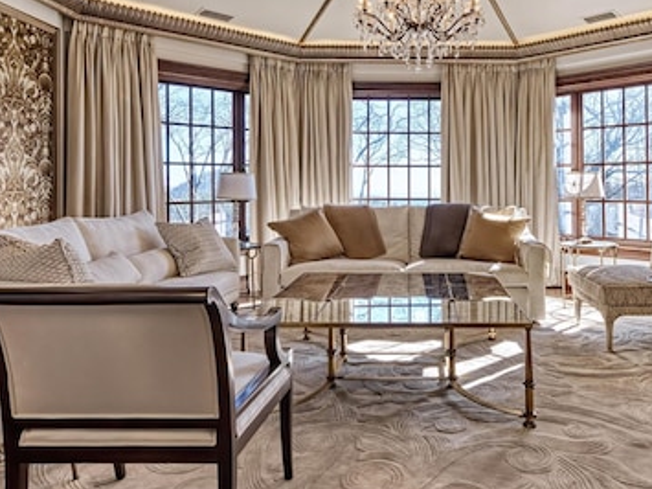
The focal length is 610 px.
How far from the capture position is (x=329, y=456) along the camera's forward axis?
2566mm

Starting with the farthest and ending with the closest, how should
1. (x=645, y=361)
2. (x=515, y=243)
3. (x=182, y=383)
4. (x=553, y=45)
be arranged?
(x=553, y=45) > (x=515, y=243) > (x=645, y=361) > (x=182, y=383)

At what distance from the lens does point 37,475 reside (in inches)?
104

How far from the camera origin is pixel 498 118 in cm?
614

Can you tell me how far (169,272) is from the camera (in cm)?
455

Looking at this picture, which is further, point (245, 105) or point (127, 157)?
point (245, 105)

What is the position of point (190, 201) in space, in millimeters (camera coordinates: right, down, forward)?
(-1262, -429, 6062)

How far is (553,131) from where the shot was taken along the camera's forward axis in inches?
234

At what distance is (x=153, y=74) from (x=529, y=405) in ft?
14.0

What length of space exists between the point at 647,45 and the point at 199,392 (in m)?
5.32

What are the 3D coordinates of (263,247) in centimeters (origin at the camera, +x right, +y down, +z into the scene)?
(-46, 1, 490)

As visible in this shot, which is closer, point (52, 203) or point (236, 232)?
point (52, 203)

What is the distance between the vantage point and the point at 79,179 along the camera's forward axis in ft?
16.4

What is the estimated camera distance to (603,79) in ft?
18.6

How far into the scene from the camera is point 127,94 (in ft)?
17.3

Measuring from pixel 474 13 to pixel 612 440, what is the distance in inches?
91.2

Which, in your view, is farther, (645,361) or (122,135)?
(122,135)

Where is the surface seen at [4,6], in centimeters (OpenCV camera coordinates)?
(-215, -163, 440)

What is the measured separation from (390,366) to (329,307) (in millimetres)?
823

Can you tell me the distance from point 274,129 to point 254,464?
13.8ft

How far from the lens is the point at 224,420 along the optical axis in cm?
175

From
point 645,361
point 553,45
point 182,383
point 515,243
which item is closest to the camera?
point 182,383

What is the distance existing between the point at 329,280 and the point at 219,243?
1228 mm
